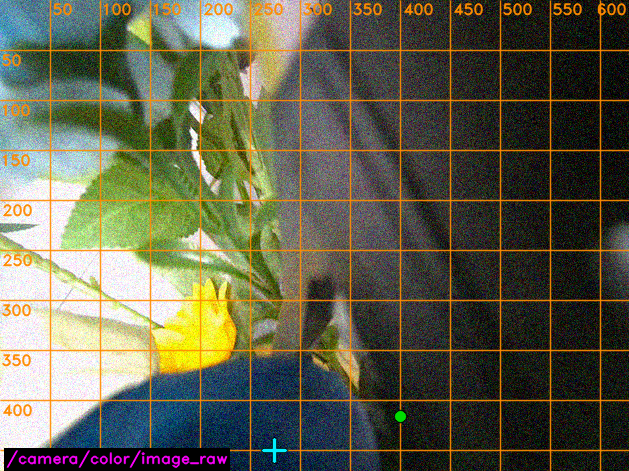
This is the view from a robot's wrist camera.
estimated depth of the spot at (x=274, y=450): 4.9cm
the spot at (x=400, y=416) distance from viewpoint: 5.1cm
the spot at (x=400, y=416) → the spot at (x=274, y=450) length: 2.4cm
